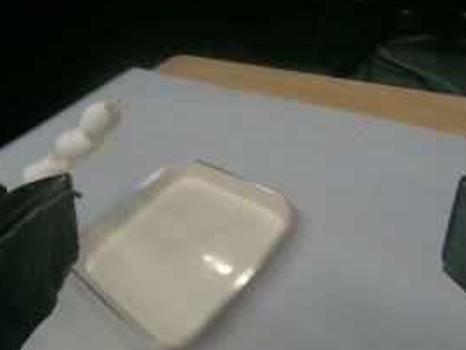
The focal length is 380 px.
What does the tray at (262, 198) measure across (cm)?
14.9 centimetres.
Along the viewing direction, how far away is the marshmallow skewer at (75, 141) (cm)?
23.5 centimetres.
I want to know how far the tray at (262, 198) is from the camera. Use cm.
32.2 centimetres.
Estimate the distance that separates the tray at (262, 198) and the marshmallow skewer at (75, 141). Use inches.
6.3 inches.
